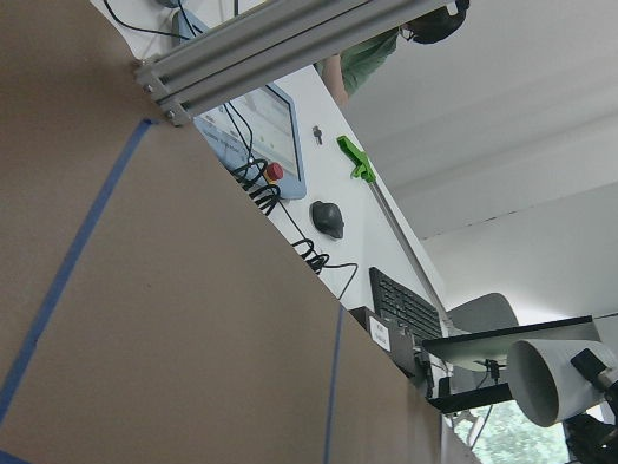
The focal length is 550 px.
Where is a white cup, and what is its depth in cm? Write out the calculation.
Location: (551, 392)
Opposite edges: (561, 340), (561, 420)
Size in pixels = 420 − 340 = 80 px
Physical size ≈ 7.9 cm
Depth = focal length × physical size ÷ size in pixels = 550 × 7.9 ÷ 80 = 54.3 cm
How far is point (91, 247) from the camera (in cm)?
45.5
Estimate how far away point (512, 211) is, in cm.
235.2
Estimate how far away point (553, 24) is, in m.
2.41
